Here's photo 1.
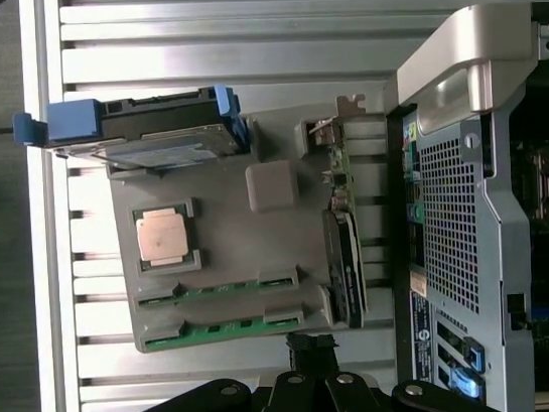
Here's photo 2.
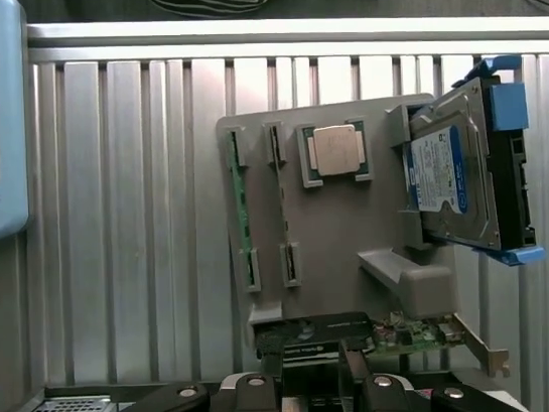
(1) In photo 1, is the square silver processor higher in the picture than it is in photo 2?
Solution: No
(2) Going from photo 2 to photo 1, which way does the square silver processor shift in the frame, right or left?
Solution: Left
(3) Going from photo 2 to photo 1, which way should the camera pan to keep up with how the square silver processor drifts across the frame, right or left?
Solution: Left
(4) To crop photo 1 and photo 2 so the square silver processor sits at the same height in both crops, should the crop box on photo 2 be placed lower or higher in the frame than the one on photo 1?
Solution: Higher
